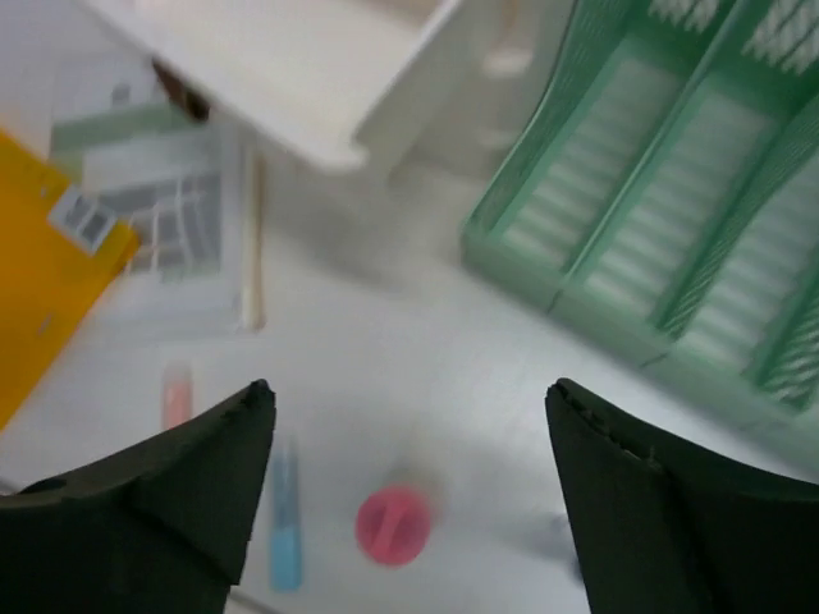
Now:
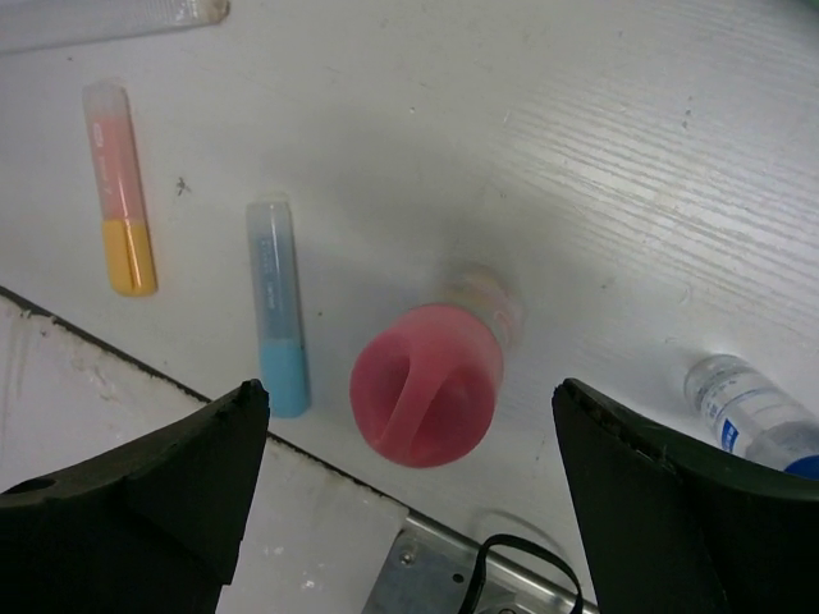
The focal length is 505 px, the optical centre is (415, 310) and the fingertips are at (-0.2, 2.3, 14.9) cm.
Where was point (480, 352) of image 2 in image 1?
[423, 502]
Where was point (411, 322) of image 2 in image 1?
[385, 490]
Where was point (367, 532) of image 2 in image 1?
out of view
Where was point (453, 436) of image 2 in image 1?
[408, 548]
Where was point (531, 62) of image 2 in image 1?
[439, 356]
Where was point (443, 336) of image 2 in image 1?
[402, 493]
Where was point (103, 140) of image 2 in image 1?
[172, 400]
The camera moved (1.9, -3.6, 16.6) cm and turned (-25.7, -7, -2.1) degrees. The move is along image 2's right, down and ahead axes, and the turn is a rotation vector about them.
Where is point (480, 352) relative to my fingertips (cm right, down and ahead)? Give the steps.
Match in image 1: (423, 502)
Lens distortion: small
Without the rotation = (423, 502) rotated by (25.7, 7, 2.1) degrees = (481, 269)
Disparity in y = 269 - 352 = -83 px
Pixels from centre = 269 - 310 = -41 px
Depth = (focal length * move down - pixels from centre * move ahead) / disparity = (505 * (-3.6) - (-41) * 16.6) / (-83) = (-1818 - (-680.6)) / (-83) = -1137.4 / (-83) = 13.7 cm
Right of the camera = (x - centre x) * depth / focal length = (480 - 415) * 13.7 / 505 = 1.8 cm
Down from the camera = (y - centre y) * depth / focal length = (352 - 310) * 13.7 / 505 = 1.1 cm
From the fingertips = (right, down, depth) - fingertips = (1.8, 1.1, 13.7) - (-0.2, 2.3, 14.9) = (2.0, -1.2, -1.2) cm
Between the fingers? maybe
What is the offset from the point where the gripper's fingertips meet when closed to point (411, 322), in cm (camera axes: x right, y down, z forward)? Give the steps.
Match in image 1: (385, 490)
Lens distortion: small
Without the rotation = (385, 490) rotated by (25.7, 7, 2.1) degrees = (446, 256)
Disparity in y = 256 - 322 = -66 px
Pixels from centre = 256 - 310 = -54 px
Depth = (focal length * move down - pixels from centre * move ahead) / disparity = (505 * (-3.6) - (-54) * 16.6) / (-66) = (-1818 - (-896.4)) / (-66) = -921.6 / (-66) = 14.0 cm
Right of the camera = (x - centre x) * depth / focal length = (411 - 415) * 14.0 / 505 = -0.1 cm
Down from the camera = (y - centre y) * depth / focal length = (322 - 310) * 14.0 / 505 = 0.3 cm
From the fingertips = (right, down, depth) - fingertips = (-0.1, 0.3, 14.0) - (-0.2, 2.3, 14.9) = (0.1, -2.0, -0.9) cm
Between the fingers? no
